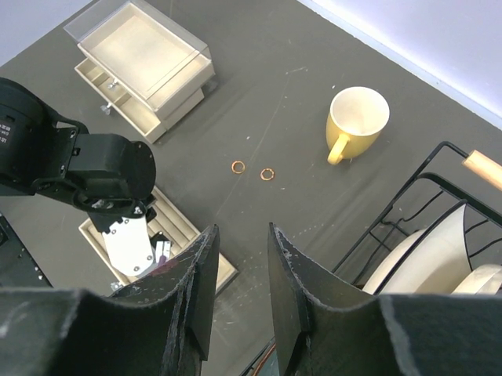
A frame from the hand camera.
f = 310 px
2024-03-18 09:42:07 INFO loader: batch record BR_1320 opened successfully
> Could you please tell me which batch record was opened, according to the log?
The log says that batch record BR_1320 was opened.
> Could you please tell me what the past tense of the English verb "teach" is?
The past tense of "teach" is "taught".
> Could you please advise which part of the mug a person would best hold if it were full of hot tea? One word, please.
Handle
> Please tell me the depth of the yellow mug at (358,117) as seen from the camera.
Around 47.4 centimetres
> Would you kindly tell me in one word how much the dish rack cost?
Unknown
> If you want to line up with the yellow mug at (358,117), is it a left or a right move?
Right
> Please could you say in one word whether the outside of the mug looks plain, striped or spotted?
Plain
